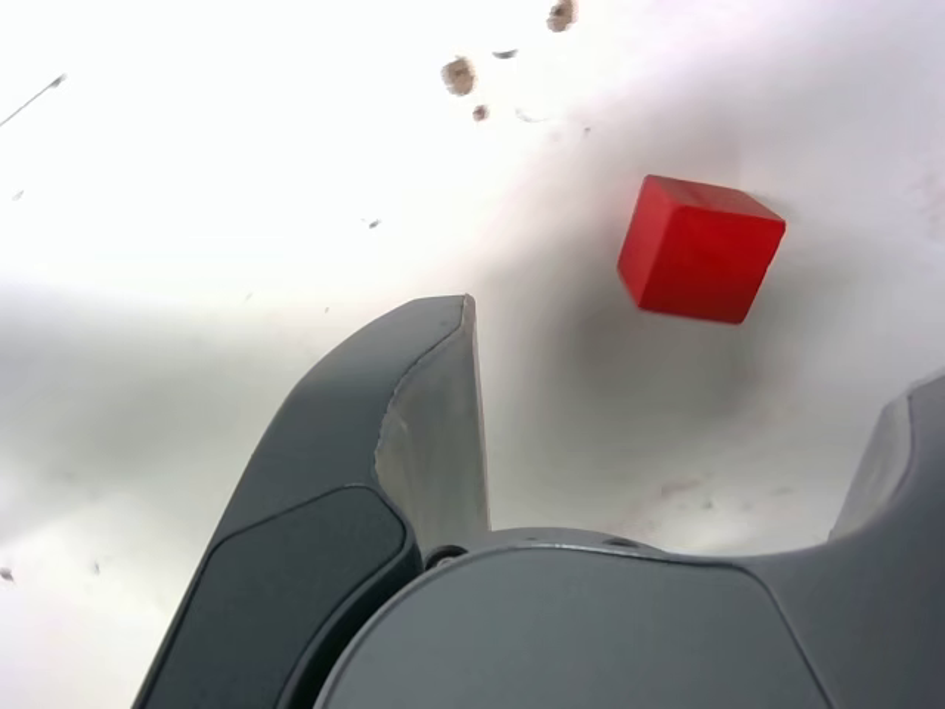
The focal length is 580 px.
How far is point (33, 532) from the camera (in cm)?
33.6
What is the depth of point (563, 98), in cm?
20.8
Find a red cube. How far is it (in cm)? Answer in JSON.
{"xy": [700, 244], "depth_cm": 19.3}
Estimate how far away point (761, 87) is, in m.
0.204
